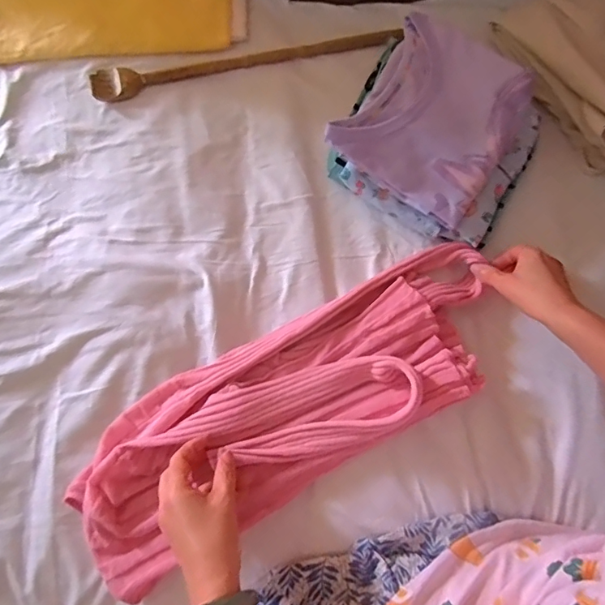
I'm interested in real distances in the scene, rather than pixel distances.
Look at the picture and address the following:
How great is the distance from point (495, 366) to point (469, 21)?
473mm

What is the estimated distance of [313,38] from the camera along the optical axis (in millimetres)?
635

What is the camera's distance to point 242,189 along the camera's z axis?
61.0 centimetres

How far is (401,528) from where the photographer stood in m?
0.498

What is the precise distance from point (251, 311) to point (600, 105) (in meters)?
0.485

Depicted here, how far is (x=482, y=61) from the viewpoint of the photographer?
1.752 feet

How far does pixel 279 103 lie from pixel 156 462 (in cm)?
47.3

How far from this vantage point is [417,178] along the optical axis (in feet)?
1.853

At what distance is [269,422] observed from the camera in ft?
1.665

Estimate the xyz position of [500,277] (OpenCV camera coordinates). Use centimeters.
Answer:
(22.4, -2.8, 52.7)

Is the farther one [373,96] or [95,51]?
[95,51]

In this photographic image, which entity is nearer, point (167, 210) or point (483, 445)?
point (483, 445)

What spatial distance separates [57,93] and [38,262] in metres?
0.242

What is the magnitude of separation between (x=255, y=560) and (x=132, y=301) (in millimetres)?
317

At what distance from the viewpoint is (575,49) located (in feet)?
1.874

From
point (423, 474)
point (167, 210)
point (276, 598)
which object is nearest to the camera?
point (276, 598)

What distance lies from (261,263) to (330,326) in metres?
0.121

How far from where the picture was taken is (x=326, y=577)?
0.483 m

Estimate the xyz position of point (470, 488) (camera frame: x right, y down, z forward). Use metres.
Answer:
(0.187, 0.207, 0.519)

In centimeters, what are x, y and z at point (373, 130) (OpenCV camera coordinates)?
(8.3, -20.1, 54.4)

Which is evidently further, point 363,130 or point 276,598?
point 363,130

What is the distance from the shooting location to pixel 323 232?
1.950 feet

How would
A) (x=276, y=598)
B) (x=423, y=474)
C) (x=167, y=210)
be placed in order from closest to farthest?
(x=276, y=598), (x=423, y=474), (x=167, y=210)
